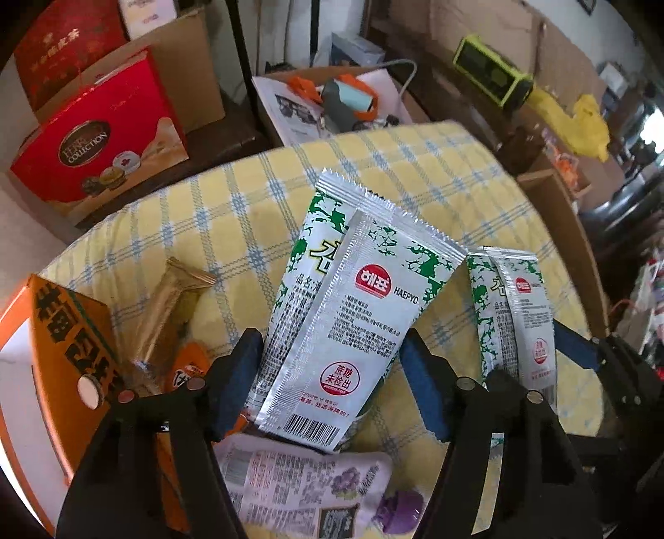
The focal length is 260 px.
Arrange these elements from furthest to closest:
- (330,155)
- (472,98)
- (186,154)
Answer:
(186,154), (472,98), (330,155)

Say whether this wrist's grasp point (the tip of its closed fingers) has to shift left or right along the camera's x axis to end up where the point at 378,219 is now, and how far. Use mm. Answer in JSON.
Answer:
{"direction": "right", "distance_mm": 21}

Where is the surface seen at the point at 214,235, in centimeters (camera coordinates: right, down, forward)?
(-8.1, -2.2, 16.5)

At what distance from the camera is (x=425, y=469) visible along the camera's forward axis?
116mm

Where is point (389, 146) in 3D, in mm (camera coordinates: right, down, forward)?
(53, -108, 207)

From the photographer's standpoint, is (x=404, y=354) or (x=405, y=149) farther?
(x=405, y=149)

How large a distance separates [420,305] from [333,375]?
5.0cm

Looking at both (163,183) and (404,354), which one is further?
(163,183)

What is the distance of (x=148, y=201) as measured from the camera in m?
0.169

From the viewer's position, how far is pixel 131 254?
153 mm

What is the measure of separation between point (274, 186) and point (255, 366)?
131 mm

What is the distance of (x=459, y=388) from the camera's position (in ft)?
0.237

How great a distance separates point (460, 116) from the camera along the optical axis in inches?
16.43

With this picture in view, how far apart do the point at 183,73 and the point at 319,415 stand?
1.801 feet

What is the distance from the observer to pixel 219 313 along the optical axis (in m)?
0.147

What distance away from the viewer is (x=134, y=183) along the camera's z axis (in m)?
0.381

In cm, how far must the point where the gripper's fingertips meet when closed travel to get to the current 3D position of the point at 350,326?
2.8

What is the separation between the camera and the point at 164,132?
0.336 m

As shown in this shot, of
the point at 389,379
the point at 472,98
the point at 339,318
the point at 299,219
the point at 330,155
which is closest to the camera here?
the point at 339,318

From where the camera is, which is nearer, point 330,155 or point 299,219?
point 299,219

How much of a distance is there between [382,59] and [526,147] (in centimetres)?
49.9

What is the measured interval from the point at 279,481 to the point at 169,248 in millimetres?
164

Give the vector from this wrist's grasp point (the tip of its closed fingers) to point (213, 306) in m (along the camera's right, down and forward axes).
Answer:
(-0.073, -0.010, 0.017)

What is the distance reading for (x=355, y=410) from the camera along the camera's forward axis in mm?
108

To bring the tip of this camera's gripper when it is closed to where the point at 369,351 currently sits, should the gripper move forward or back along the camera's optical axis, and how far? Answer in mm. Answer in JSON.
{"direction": "back", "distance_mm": 24}

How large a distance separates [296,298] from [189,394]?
0.059m

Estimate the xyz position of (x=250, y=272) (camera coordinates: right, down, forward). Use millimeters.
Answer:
(-51, 3, 158)
